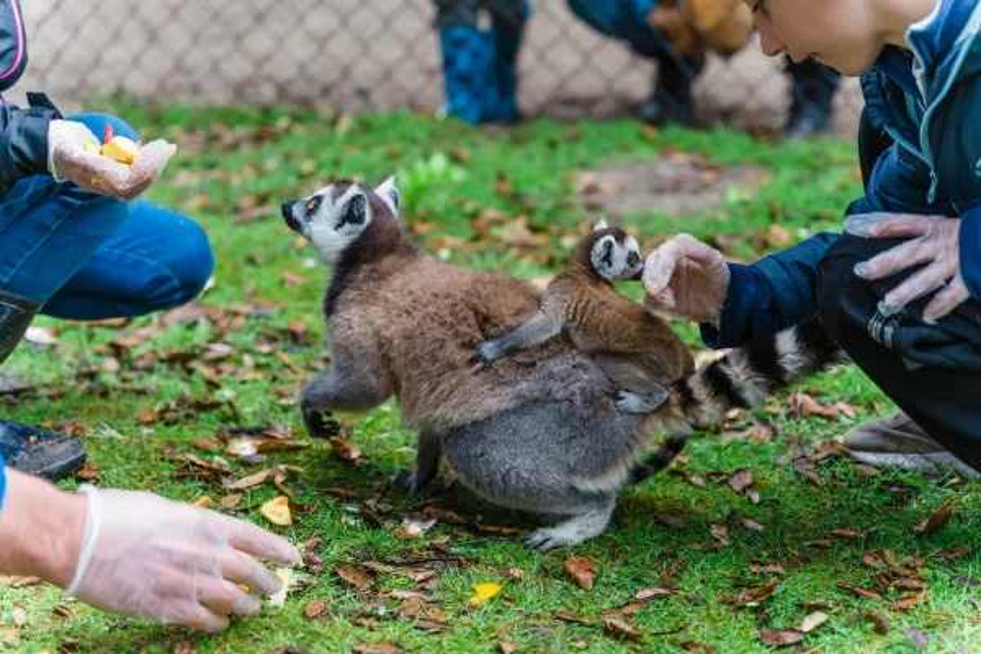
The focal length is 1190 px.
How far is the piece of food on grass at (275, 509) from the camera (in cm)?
309.9
